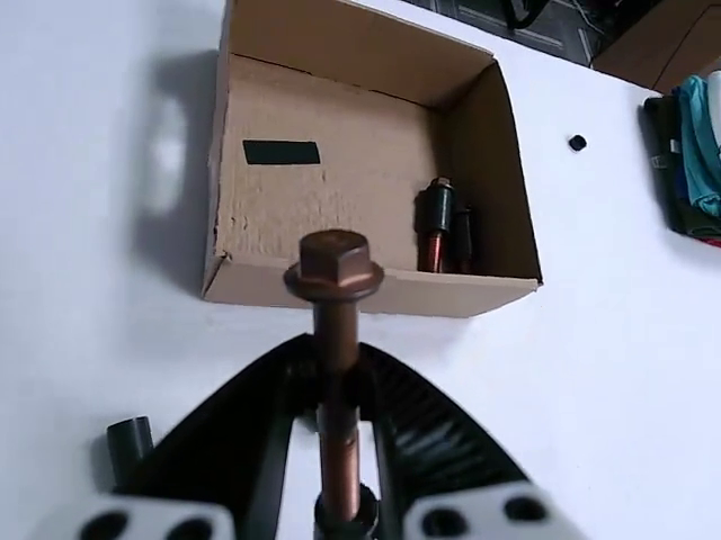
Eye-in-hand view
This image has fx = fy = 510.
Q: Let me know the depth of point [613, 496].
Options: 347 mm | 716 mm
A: 347 mm
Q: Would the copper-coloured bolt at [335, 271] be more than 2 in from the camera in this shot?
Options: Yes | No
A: Yes
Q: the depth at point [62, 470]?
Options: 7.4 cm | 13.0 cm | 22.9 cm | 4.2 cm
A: 22.9 cm
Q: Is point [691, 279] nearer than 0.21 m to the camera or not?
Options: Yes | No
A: No
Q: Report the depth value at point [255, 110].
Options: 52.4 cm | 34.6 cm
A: 34.6 cm
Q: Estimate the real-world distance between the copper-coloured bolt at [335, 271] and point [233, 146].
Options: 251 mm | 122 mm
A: 251 mm
